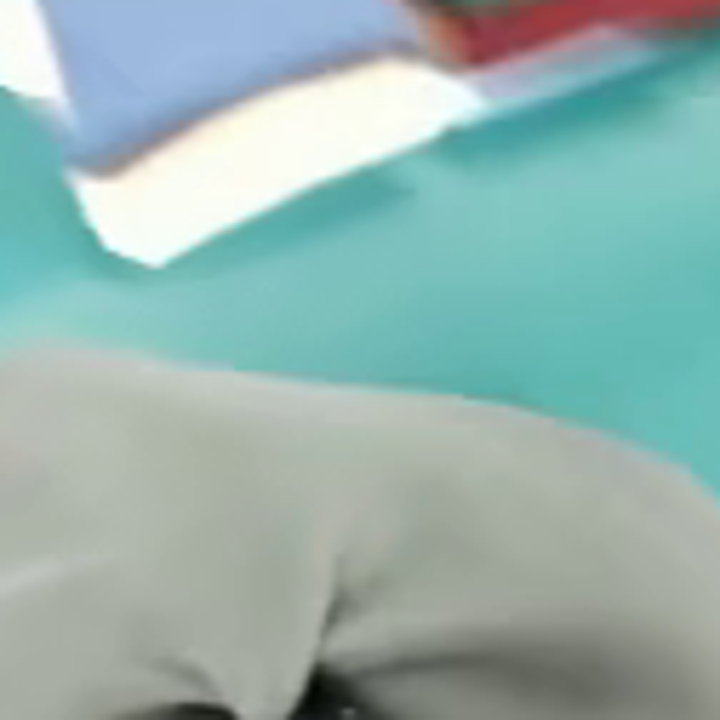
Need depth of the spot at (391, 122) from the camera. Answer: around 73.9 cm
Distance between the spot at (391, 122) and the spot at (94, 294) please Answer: around 18.1 cm
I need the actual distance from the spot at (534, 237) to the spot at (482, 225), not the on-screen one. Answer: around 2.7 cm
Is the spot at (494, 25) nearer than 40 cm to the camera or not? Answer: no
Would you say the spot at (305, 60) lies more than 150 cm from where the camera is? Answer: no
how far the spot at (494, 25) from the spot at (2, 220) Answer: around 28.1 cm
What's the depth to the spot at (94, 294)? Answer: around 70.3 cm
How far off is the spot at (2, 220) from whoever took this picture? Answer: around 73.2 cm
